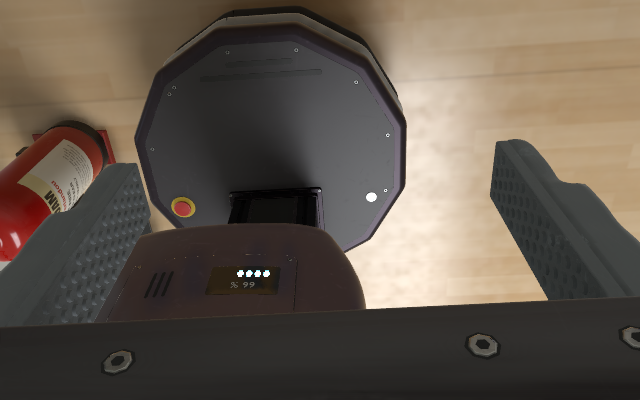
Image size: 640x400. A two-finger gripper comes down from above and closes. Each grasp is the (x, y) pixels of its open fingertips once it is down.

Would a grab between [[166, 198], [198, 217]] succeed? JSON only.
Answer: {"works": true}

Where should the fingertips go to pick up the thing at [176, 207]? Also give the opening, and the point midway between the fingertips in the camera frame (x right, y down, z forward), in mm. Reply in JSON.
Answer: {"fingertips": [[168, 202], [196, 213]], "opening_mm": 59, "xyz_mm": [-273, 16, 1017]}

